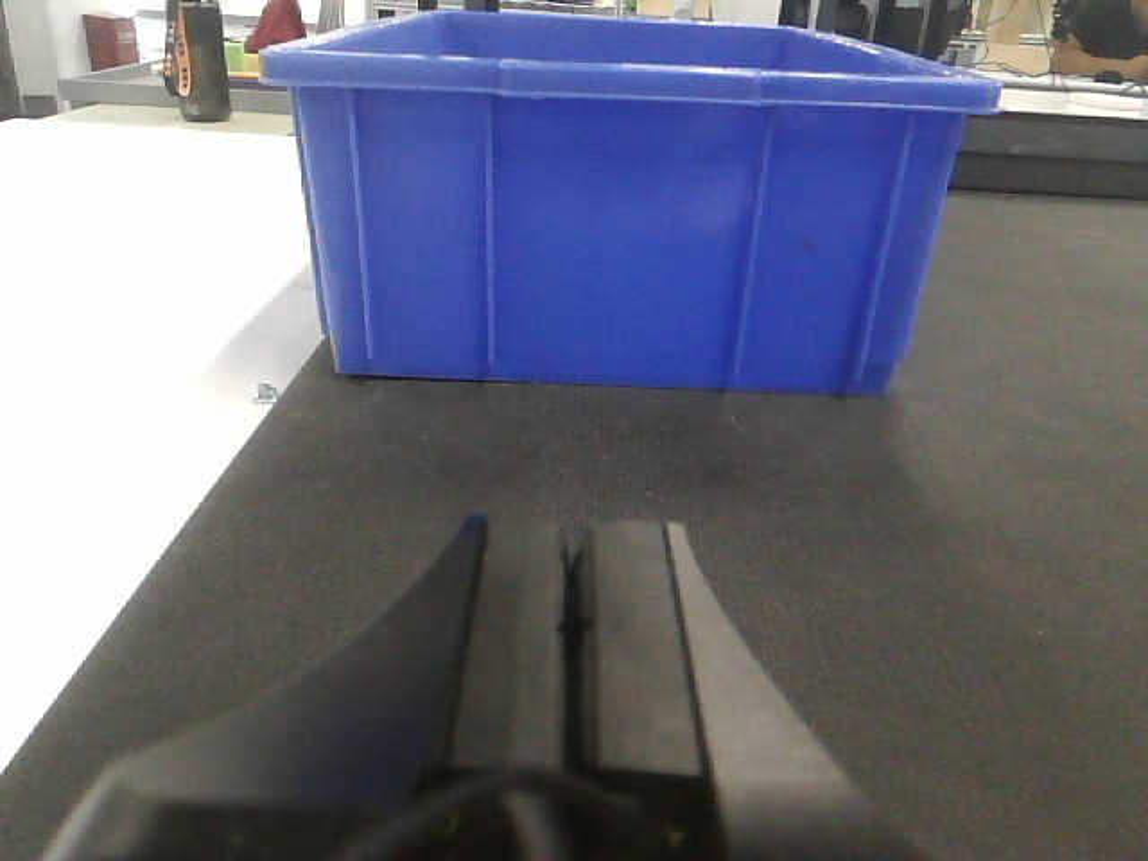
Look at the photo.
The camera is 0.207 meters above the table.
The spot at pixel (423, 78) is 0.167 meters above the table.
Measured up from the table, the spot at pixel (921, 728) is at 0.000 meters.
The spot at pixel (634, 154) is 0.134 meters above the table.
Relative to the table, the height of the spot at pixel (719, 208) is 0.108 meters.
